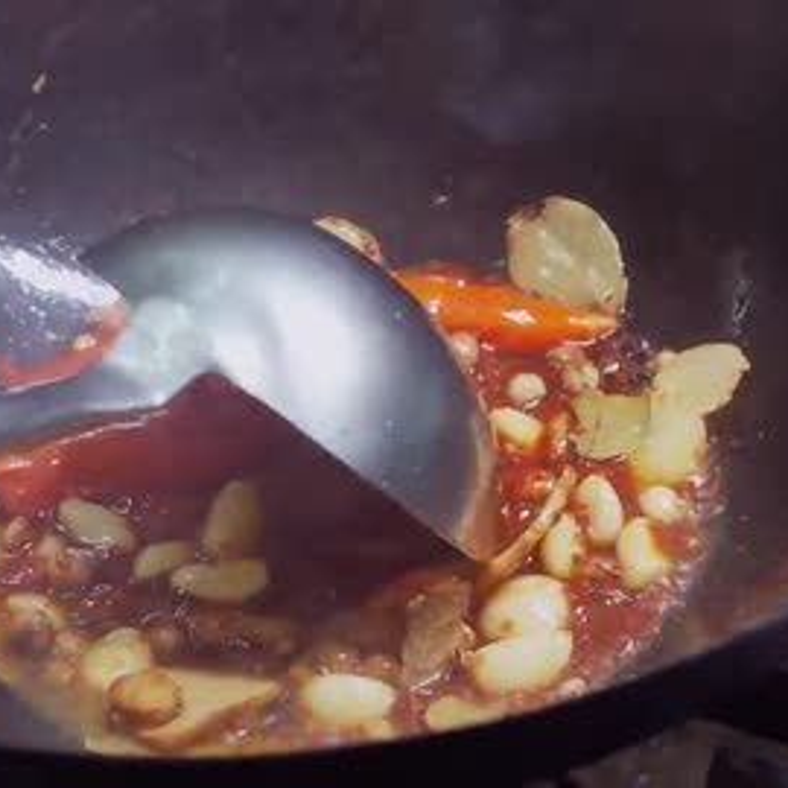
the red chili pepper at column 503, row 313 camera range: 0.554 metres
